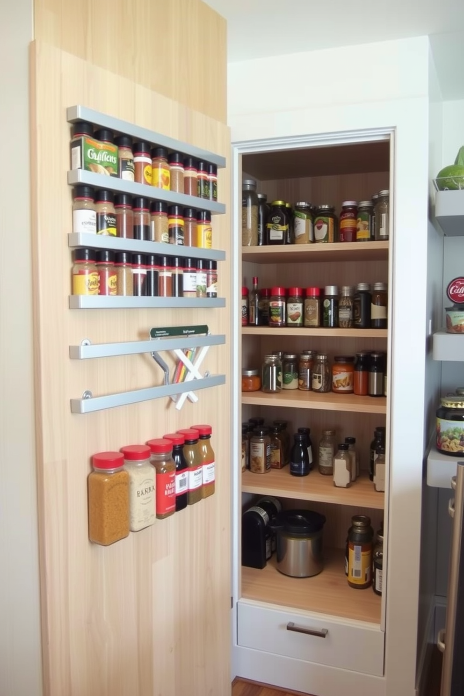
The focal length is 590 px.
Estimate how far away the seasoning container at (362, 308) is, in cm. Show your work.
Edge pixels: (362, 283), (361, 328)
Actual size ≈ 17.4 cm
Apparent size = √((362 − 361)² + (328 − 283)²) = 45 px
Distance from the camera = focal length × actual size ÷ apparent size = 590 × 17.4 ÷ 45 = 228.1 cm
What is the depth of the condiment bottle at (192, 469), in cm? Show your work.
Edge pixels: (187, 428), (198, 502)
Actual size ≈ 17.7 cm
Apparent size = √((198 − 187)² + (502 − 428)²) = 75 px
Distance from the camera = focal length × actual size ÷ apparent size = 590 × 17.7 ÷ 75 = 139.2 cm
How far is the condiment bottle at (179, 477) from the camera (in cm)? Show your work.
Edge pixels: (171, 433), (184, 509)
Actual size ≈ 17.7 cm
Apparent size = √((184 − 171)² + (509 − 433)²) = 77 px
Distance from the camera = focal length × actual size ÷ apparent size = 590 × 17.7 ÷ 77 = 135.6 cm
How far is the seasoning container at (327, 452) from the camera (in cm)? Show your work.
Edge pixels: (327, 429), (325, 475)
Actual size ≈ 18.7 cm
Apparent size = √((327 − 325)² + (475 − 429)²) = 46 px
Distance from the camera = focal length × actual size ÷ apparent size = 590 × 18.7 ÷ 46 = 239.8 cm
